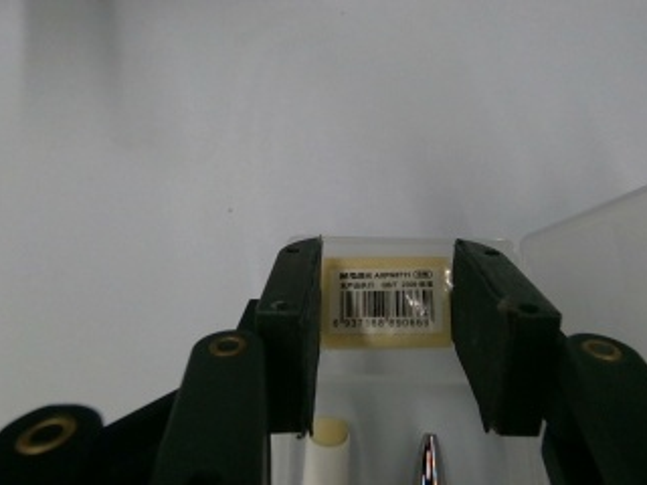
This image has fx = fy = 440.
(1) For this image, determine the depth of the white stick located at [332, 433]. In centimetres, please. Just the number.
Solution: 12.6
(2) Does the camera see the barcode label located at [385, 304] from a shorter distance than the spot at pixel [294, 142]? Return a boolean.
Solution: true
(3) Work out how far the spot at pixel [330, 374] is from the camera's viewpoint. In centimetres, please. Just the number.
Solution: 14.4
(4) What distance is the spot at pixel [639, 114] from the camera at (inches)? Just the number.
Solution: 6.8
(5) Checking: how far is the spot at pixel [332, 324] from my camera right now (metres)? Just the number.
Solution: 0.094
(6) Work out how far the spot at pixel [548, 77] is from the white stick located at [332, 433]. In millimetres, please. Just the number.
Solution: 166
